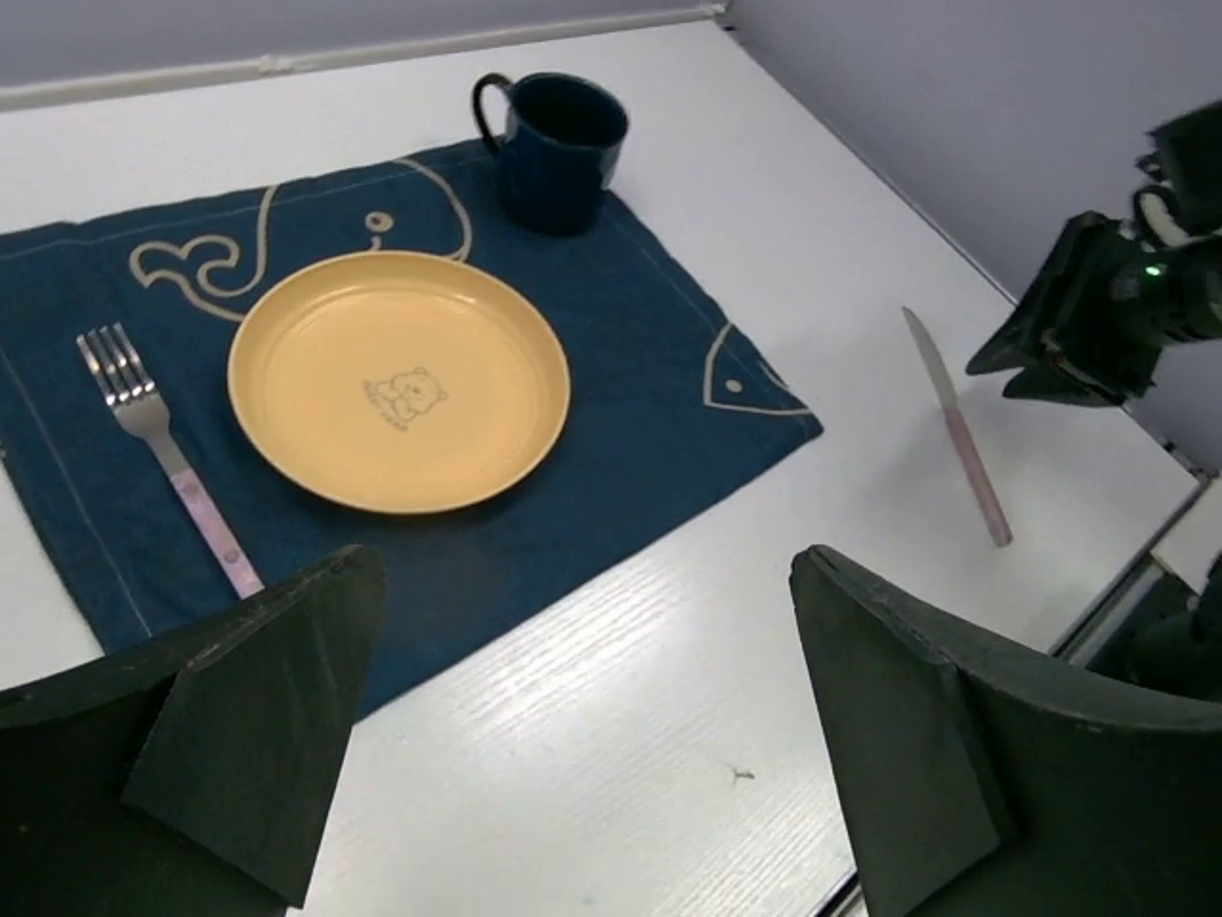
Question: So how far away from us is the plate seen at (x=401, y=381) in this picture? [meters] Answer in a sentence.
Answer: Along the camera's viewing axis, the plate seen at (x=401, y=381) is 0.469 m out.

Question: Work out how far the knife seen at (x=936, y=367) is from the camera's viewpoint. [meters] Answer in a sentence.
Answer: The knife seen at (x=936, y=367) lies at roughly 0.631 m from the camera.

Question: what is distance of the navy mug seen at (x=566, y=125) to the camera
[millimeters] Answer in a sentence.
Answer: The range from the camera to the navy mug seen at (x=566, y=125) is 575 mm.

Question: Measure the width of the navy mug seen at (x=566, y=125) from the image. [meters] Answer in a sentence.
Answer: From the image, the width of the navy mug seen at (x=566, y=125) is estimated at 0.099 m.

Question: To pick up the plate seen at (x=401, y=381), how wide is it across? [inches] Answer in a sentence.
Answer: For the plate seen at (x=401, y=381), the width is 7.8 in.

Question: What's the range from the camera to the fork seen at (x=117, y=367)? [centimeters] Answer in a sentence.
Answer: The distance between the lens and the fork seen at (x=117, y=367) is 42.4 cm.

